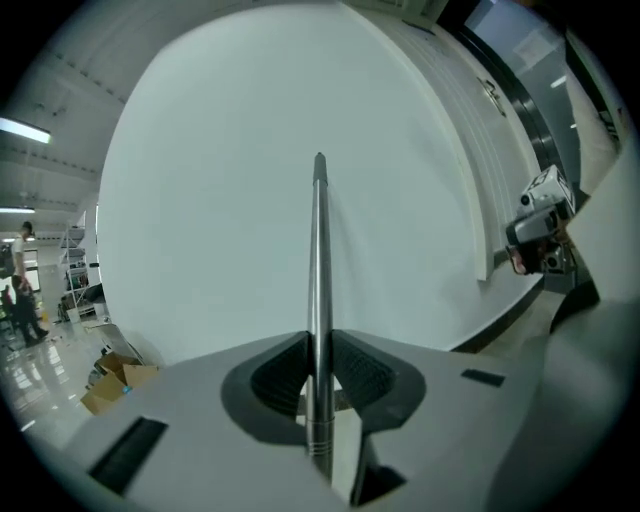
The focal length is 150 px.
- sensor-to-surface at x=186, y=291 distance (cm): 31
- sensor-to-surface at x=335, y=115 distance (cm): 30
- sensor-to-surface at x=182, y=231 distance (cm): 30
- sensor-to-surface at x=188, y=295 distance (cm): 31
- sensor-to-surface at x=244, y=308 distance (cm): 31
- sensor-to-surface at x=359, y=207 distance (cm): 30
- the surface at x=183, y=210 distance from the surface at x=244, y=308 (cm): 29
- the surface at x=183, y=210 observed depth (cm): 29
